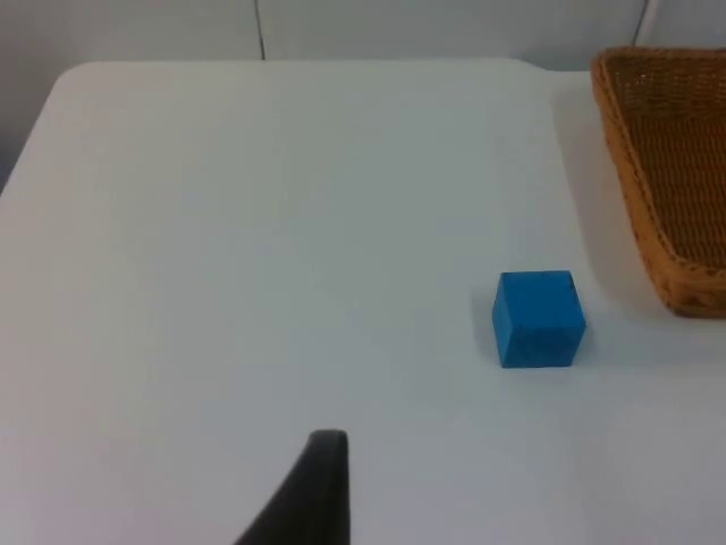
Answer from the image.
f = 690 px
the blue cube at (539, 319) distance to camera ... 461 mm
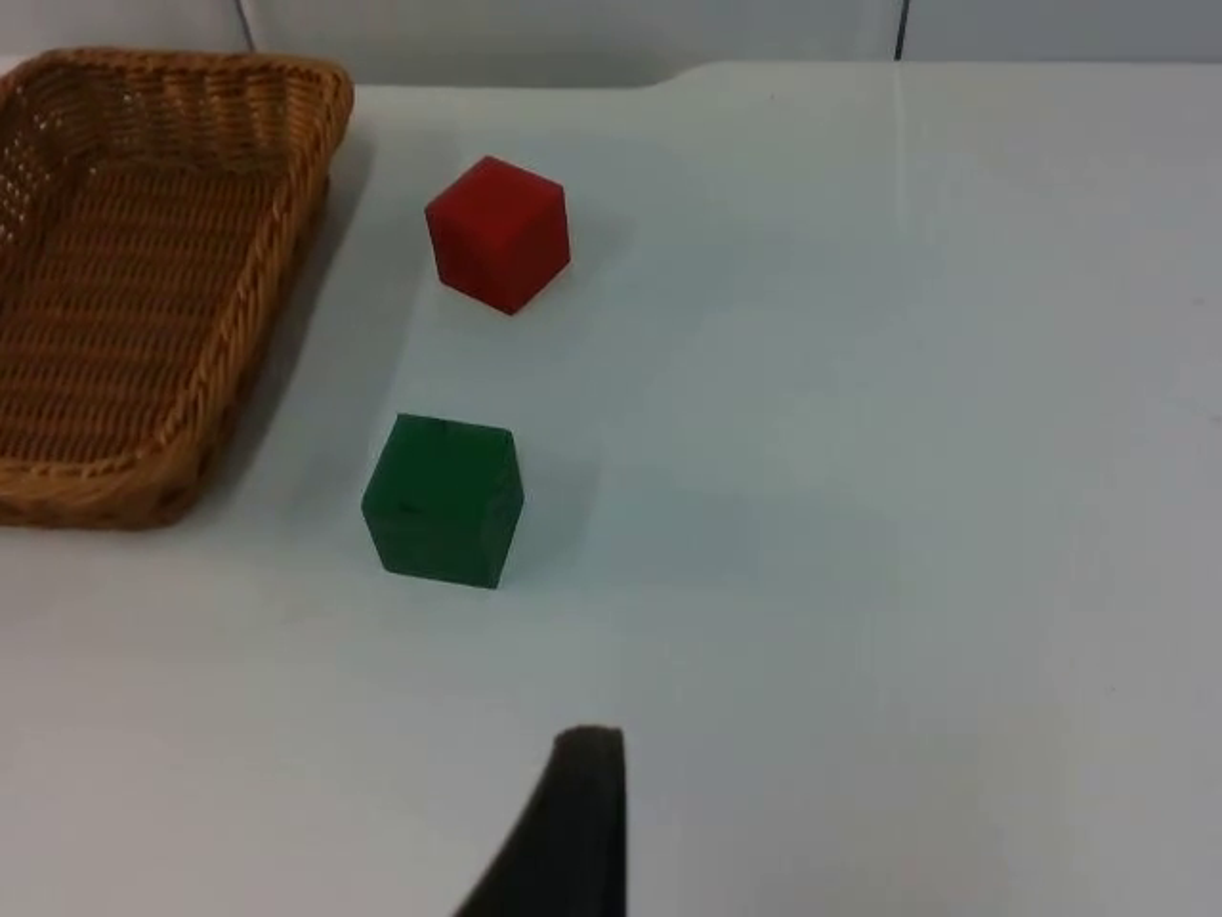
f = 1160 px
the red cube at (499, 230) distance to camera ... 551 mm
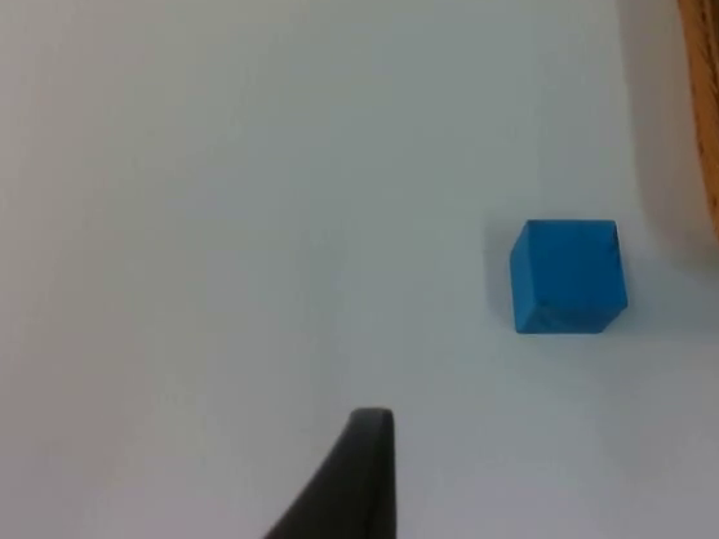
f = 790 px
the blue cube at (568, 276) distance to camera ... 410 mm
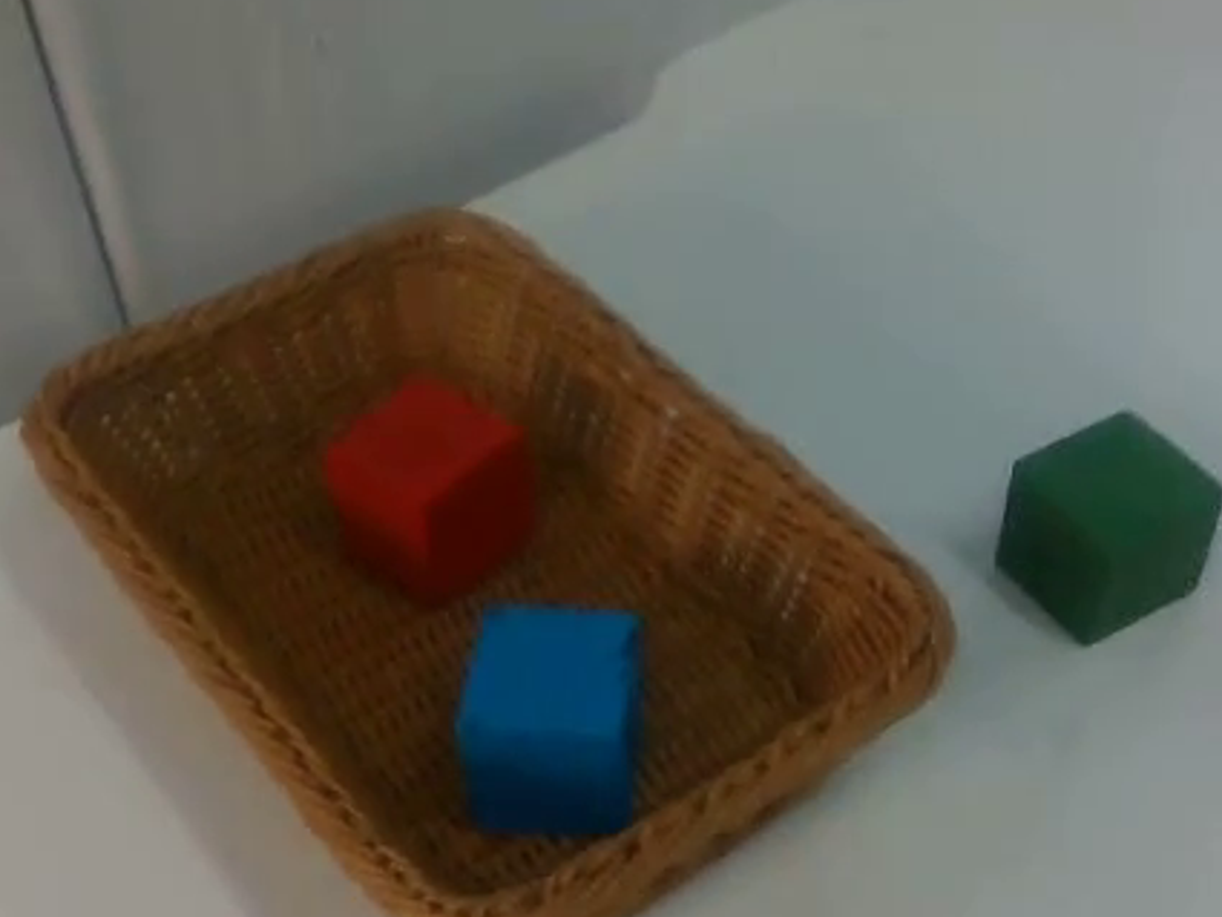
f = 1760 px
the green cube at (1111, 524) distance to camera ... 573 mm
